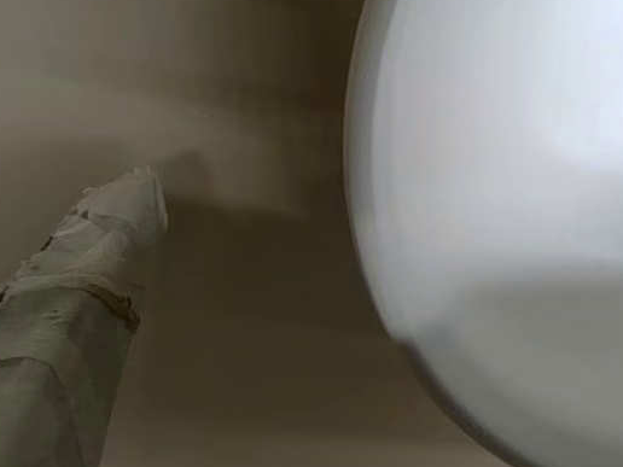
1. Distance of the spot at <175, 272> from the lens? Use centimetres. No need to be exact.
about 17 centimetres
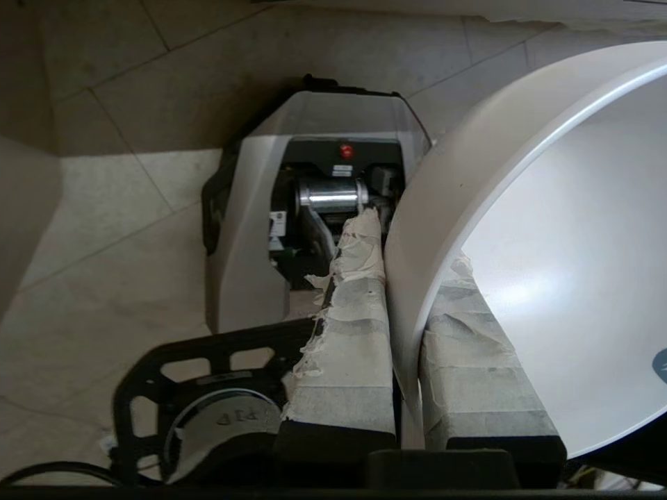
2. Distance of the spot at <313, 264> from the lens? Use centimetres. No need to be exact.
about 109 centimetres
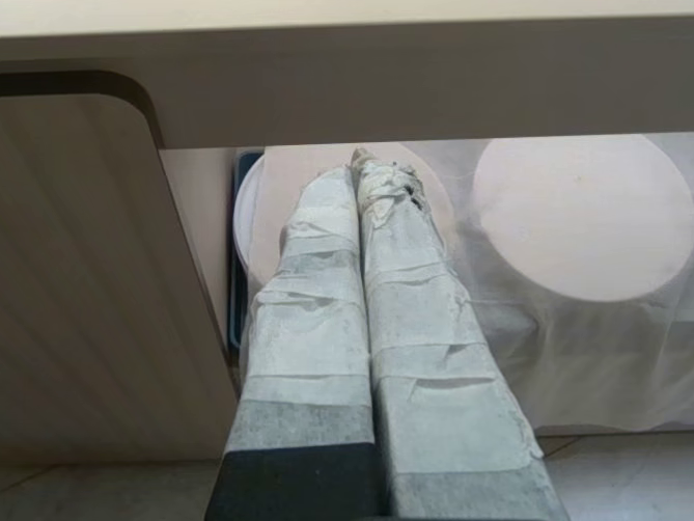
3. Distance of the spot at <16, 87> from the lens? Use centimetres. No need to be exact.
about 32 centimetres
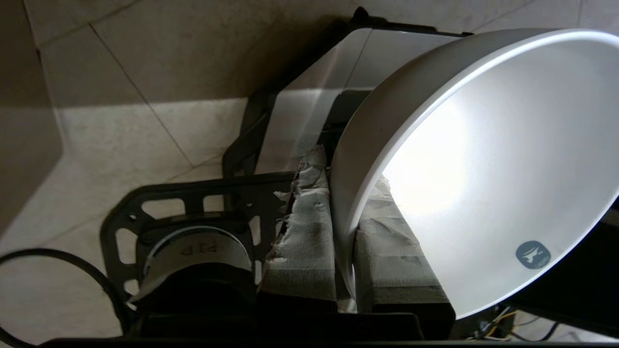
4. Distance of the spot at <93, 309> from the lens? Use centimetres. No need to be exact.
about 81 centimetres
